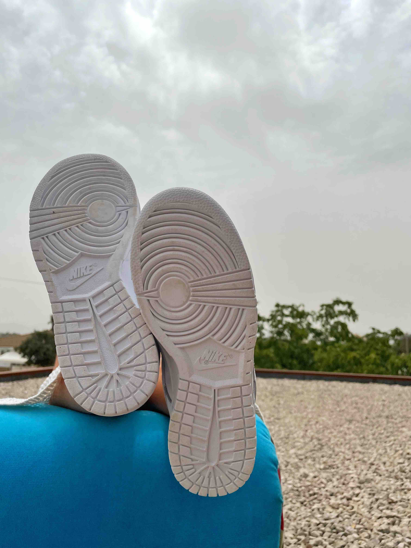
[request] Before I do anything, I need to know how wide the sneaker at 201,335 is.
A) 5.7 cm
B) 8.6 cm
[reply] B
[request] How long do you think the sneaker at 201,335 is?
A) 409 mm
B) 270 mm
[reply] B
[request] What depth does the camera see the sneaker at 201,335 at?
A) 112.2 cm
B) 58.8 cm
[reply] B
